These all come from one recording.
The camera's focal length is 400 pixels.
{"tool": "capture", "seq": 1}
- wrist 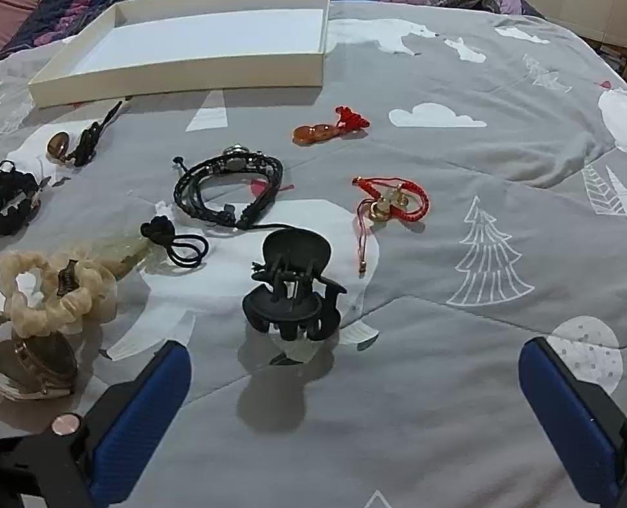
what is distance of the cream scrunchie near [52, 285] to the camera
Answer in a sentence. The camera is 20.3 cm from the cream scrunchie near [52, 285].
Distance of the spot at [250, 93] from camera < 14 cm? no
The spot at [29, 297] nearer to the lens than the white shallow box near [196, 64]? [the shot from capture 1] yes
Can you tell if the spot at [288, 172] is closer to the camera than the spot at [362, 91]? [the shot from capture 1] yes
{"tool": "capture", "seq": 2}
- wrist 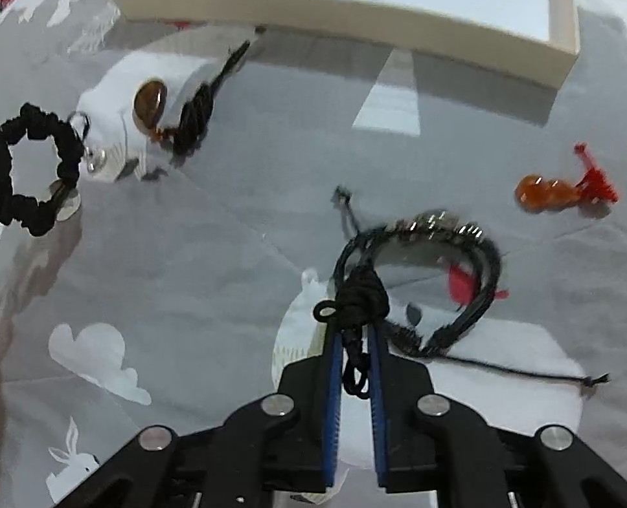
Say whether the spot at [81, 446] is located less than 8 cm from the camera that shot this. no
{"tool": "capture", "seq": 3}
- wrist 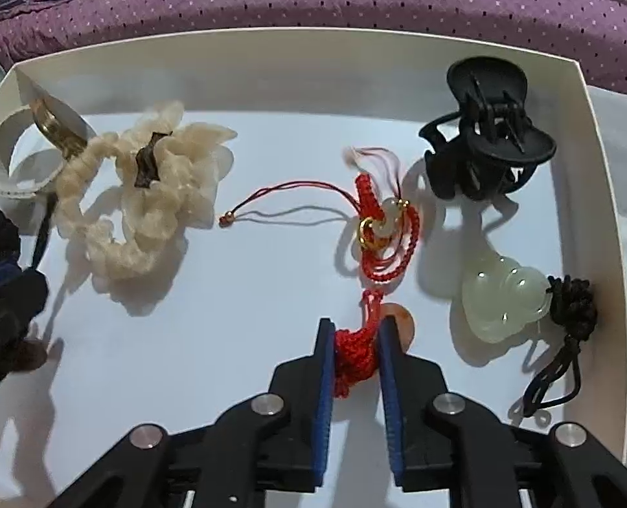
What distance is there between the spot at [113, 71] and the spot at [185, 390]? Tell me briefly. 16.6 cm
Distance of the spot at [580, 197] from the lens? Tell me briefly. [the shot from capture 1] 24.7 cm, roughly.
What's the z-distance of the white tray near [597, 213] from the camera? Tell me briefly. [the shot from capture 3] Somewhere near 11.8 cm.
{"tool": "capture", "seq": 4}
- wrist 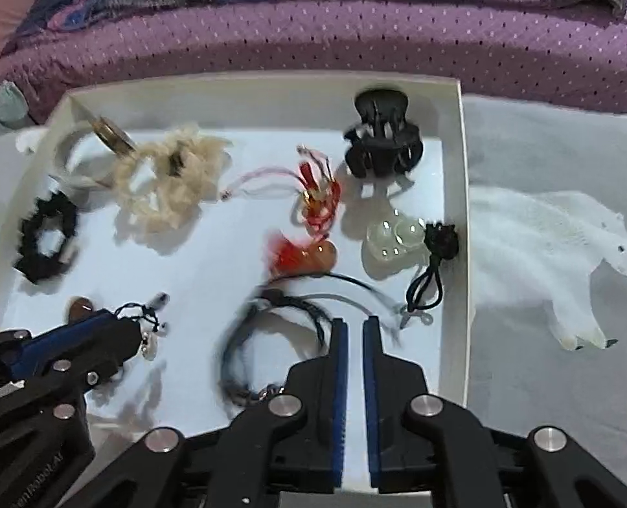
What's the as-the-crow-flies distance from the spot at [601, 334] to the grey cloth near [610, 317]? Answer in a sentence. The distance is about 1.3 cm.
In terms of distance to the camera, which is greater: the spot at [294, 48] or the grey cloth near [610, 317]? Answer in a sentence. The spot at [294, 48] lies farther out.
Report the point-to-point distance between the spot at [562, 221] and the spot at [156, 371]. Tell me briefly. Around 25.9 cm.
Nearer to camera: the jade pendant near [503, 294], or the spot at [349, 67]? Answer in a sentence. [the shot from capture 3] The nearer one is the jade pendant near [503, 294].
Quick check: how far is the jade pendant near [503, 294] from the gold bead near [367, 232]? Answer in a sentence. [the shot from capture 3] I'd say 5.5 cm.
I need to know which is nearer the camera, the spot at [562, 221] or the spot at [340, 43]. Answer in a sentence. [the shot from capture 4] The spot at [562, 221] is nearer the lens.
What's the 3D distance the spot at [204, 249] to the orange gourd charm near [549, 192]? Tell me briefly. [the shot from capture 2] About 17.4 cm.
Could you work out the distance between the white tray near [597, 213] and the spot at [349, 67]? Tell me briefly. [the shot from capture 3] Around 11.9 cm.
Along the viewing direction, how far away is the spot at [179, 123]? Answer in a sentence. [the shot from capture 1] The camera is 30.8 cm from the spot at [179, 123].
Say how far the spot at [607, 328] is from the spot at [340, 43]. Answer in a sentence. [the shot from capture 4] The distance is about 77.2 cm.
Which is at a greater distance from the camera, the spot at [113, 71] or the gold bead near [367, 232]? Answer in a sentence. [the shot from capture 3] The spot at [113, 71] is further away.
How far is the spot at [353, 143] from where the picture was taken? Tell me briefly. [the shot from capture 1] Looks like 28.5 cm.
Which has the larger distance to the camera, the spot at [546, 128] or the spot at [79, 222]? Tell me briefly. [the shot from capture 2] The spot at [79, 222], I'd say.
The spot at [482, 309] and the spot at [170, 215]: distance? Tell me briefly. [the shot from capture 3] Around 11.8 cm.
